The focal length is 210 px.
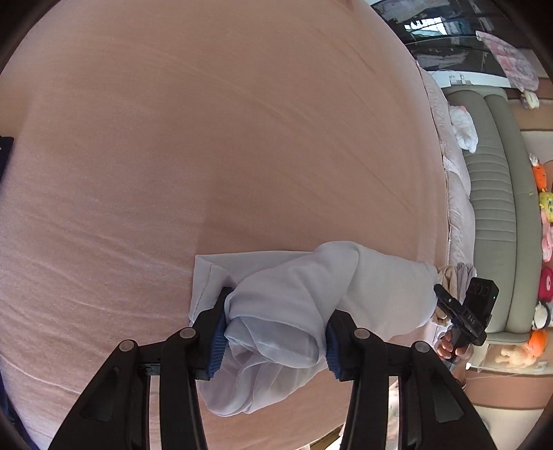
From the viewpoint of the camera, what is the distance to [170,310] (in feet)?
0.382

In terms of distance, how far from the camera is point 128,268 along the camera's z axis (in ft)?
0.336

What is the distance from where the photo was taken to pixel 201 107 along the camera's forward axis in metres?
0.127

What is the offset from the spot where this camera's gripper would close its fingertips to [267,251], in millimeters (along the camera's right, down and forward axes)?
(-4, -24, 20)

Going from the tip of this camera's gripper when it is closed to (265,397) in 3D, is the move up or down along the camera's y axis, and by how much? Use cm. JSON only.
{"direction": "down", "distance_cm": 5.5}

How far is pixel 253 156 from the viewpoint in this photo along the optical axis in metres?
0.153

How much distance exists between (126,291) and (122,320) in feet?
0.062

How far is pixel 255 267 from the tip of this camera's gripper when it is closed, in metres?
0.022

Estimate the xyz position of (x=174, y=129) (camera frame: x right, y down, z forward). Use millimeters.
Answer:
(-66, -71, 117)

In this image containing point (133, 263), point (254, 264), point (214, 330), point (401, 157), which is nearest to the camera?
point (214, 330)

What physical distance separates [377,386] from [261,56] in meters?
0.250

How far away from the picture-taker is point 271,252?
152 millimetres

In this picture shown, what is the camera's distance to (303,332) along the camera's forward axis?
8.7cm

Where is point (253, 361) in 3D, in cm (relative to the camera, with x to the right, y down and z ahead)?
(-1.0, 6.0, 9.0)

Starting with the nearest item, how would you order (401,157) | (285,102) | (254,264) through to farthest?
(254,264)
(285,102)
(401,157)

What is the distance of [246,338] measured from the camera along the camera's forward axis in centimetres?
8.8

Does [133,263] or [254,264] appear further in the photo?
[254,264]

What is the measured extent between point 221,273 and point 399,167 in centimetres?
34.5

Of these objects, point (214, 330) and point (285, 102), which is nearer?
point (214, 330)

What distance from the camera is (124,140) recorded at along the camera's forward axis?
3.86 inches

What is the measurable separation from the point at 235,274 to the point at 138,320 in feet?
0.232

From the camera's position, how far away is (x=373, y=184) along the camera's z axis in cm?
25.3

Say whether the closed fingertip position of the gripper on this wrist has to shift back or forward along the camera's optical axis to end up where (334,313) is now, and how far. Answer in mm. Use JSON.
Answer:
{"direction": "back", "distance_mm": 35}

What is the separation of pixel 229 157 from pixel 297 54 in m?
0.172

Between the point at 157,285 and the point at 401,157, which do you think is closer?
the point at 157,285

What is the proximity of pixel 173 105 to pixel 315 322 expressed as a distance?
0.158 metres

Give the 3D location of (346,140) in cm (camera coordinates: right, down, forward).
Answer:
(8.6, -11.4, 22.2)
